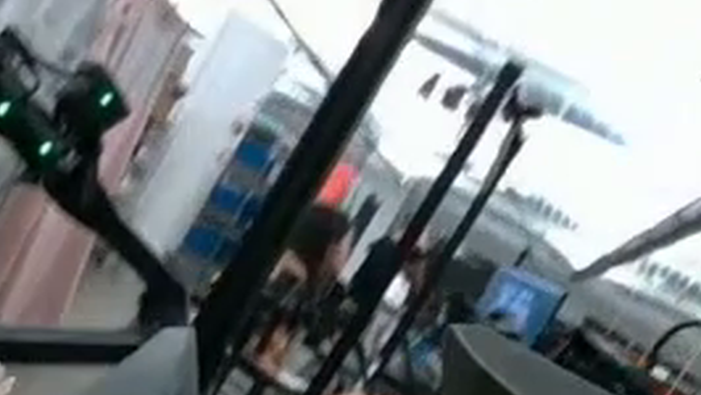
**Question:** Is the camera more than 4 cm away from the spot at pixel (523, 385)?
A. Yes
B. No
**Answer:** A

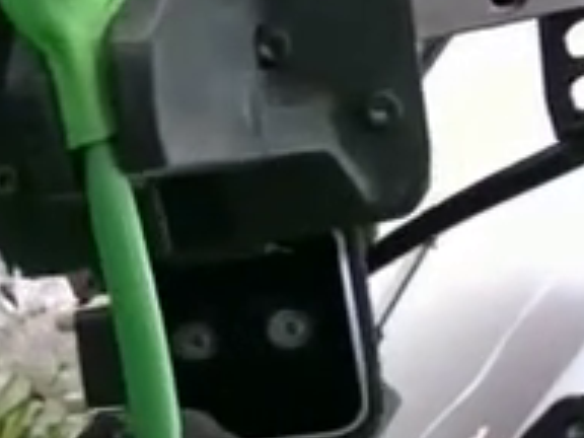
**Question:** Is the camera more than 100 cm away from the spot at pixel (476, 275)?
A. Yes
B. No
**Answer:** A

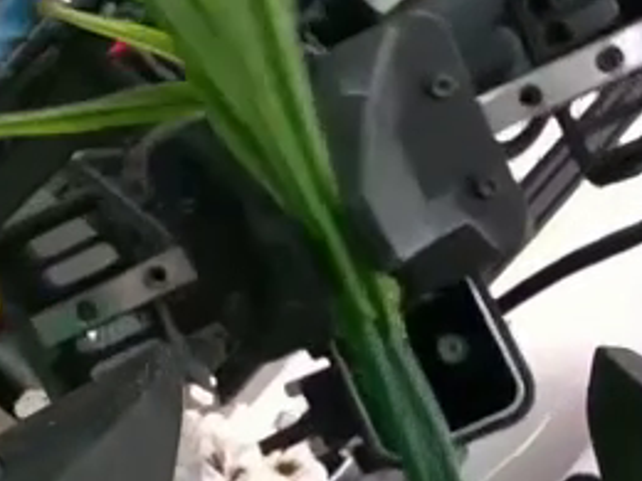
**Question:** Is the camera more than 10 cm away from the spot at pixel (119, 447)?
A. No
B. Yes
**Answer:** A

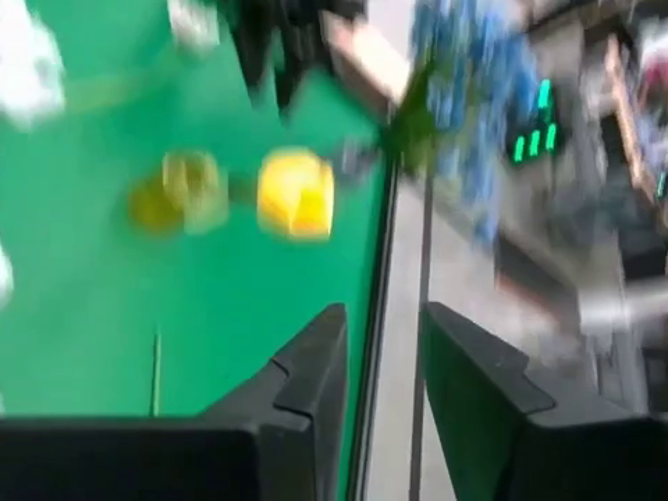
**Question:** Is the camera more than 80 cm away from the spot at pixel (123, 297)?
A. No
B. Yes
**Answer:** A

